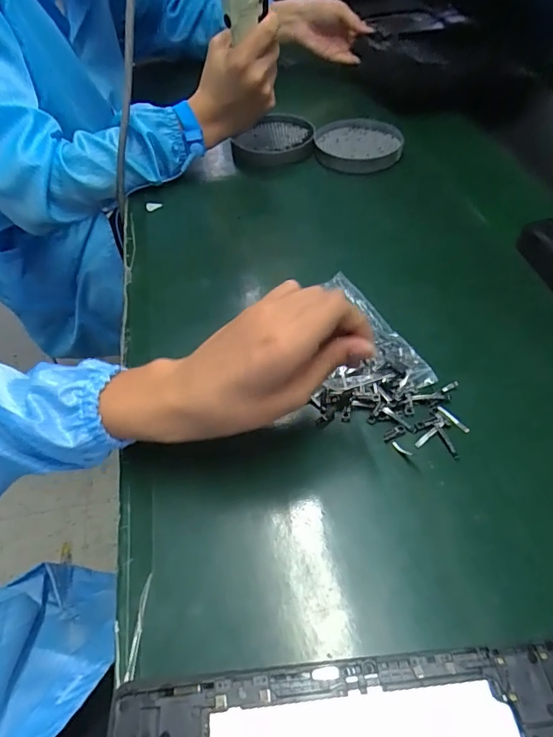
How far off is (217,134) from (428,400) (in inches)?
17.20

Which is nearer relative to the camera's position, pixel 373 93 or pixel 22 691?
pixel 22 691

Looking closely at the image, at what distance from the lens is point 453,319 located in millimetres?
416

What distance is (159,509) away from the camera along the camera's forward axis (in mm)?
305

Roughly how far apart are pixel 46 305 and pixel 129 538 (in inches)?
23.55

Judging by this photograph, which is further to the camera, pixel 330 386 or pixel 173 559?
pixel 330 386

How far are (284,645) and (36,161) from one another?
0.537m

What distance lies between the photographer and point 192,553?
28.5 cm

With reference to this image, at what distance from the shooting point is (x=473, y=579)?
26.8 centimetres

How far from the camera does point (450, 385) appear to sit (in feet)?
1.175

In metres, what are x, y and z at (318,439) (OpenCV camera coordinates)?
(0.031, 0.052, 0.339)

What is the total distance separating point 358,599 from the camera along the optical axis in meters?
0.266

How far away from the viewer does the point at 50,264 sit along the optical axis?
75.7 centimetres

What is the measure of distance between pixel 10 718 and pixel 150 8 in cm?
103.3

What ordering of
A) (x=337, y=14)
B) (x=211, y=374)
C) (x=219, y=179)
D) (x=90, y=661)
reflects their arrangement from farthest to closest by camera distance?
1. (x=337, y=14)
2. (x=219, y=179)
3. (x=90, y=661)
4. (x=211, y=374)

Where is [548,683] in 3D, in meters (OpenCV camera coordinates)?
(0.127, 0.147, 0.216)

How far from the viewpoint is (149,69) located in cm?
95.5

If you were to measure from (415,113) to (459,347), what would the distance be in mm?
519

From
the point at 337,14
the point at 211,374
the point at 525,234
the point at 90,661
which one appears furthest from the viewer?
the point at 337,14

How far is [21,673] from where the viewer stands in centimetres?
33.9

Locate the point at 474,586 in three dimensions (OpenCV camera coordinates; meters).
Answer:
(0.114, 0.125, 0.265)

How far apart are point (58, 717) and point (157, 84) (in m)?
1.109

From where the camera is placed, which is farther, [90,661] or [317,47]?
[317,47]
